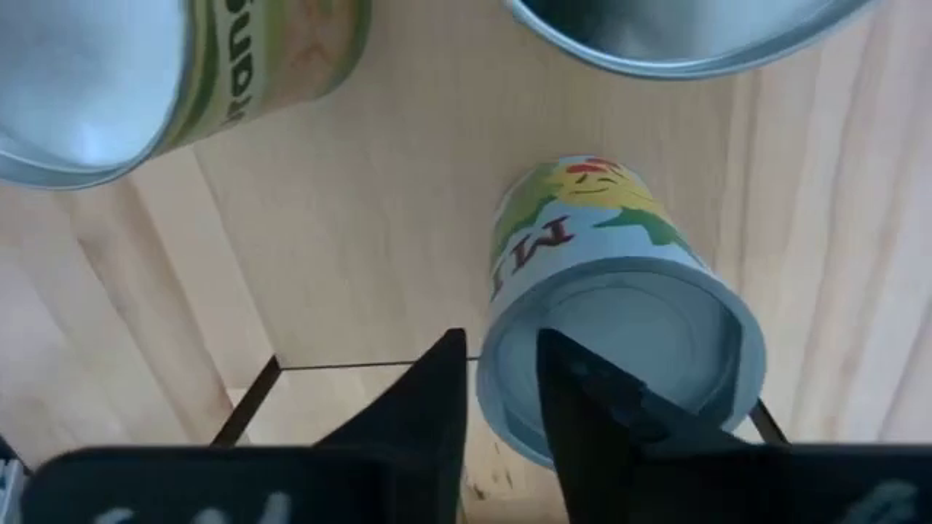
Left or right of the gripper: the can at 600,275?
right
